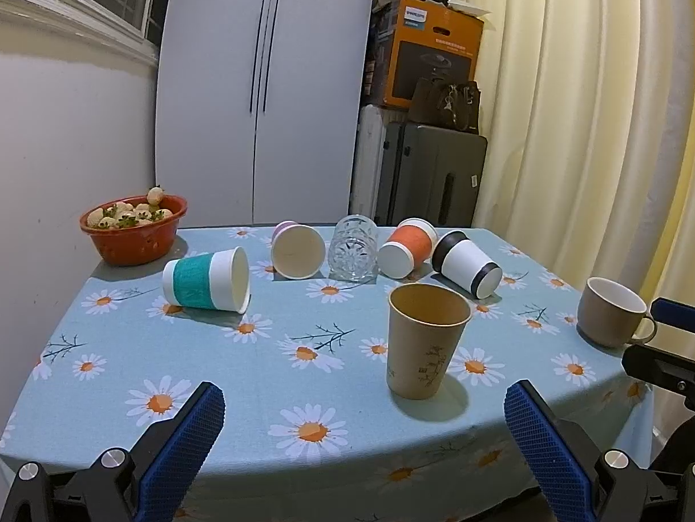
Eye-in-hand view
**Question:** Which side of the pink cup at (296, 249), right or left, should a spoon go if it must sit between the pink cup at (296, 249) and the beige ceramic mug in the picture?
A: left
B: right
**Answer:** B

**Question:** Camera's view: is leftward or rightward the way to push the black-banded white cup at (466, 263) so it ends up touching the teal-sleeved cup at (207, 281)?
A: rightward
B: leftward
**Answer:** B

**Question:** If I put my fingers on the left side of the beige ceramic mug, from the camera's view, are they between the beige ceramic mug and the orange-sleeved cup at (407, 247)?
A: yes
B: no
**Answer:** A

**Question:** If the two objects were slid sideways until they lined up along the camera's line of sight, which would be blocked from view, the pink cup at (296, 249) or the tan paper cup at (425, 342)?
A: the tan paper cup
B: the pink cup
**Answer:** B

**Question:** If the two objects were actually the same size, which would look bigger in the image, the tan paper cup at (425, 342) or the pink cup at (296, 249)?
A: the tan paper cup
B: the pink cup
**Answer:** A

